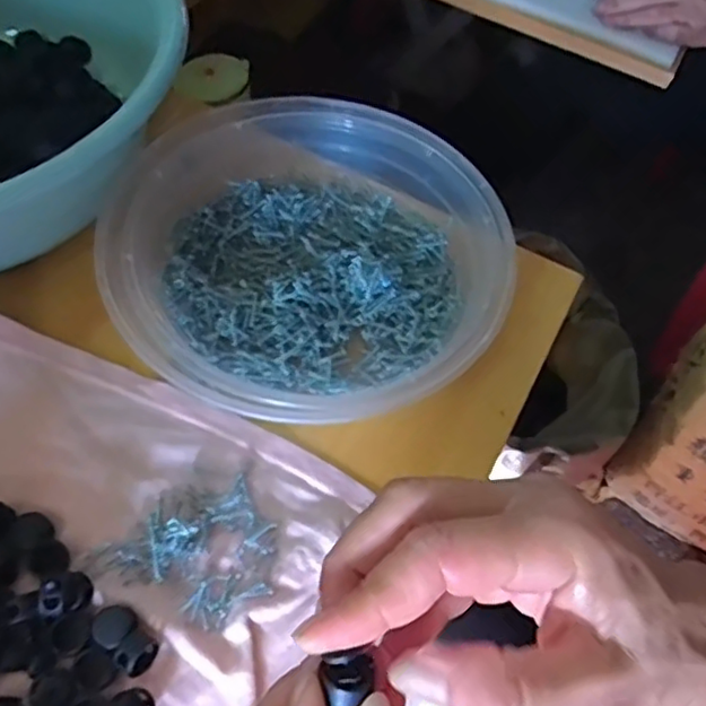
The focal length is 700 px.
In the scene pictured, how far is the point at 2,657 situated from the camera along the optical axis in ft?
0.951

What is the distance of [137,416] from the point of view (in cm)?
36.2

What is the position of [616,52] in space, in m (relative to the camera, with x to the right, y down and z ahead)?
(0.243, -0.278, 0.646)

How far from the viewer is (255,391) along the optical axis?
1.201ft

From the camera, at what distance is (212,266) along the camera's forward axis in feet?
1.328

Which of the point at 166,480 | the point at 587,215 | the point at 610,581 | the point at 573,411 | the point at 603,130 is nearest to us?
the point at 610,581

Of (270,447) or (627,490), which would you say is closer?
(270,447)

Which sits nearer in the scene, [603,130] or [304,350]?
[304,350]

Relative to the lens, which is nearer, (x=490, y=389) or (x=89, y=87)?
(x=490, y=389)

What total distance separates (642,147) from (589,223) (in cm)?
21.1

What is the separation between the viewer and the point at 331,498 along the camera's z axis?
349 millimetres

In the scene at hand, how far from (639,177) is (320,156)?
79.6cm

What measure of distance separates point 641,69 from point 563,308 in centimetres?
35.4

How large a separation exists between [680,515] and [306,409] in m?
0.660

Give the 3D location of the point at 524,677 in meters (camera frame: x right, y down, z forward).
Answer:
(0.046, 0.087, 0.188)

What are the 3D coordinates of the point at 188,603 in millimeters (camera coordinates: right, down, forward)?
(-73, 111, 311)

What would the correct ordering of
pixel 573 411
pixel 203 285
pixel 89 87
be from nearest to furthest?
pixel 203 285 → pixel 89 87 → pixel 573 411

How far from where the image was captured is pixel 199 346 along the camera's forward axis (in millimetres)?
376

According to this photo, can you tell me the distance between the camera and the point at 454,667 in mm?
193

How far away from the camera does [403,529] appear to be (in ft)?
0.699

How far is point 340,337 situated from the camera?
0.386 m

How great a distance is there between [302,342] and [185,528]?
11.4 centimetres
